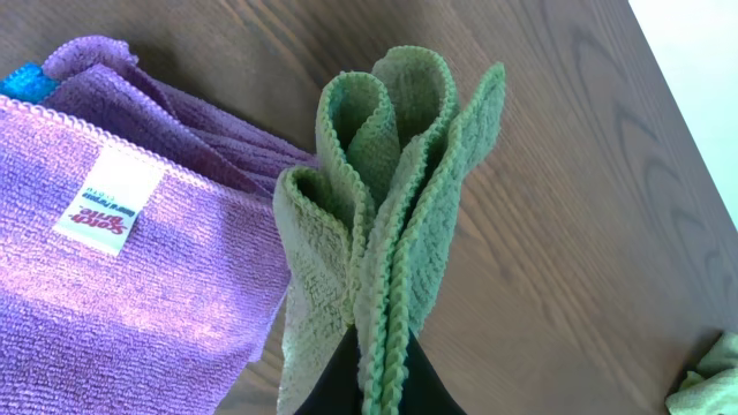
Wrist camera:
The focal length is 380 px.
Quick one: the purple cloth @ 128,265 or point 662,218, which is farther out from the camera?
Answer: Point 662,218, I'd say.
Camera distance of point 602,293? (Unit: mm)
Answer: About 452 mm from the camera.
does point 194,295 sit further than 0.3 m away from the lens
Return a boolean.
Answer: false
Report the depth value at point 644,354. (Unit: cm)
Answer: It's roughly 51 cm from the lens.
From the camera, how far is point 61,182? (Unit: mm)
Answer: Maybe 154 mm.
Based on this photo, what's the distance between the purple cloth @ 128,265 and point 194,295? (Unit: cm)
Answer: Looks like 3 cm.
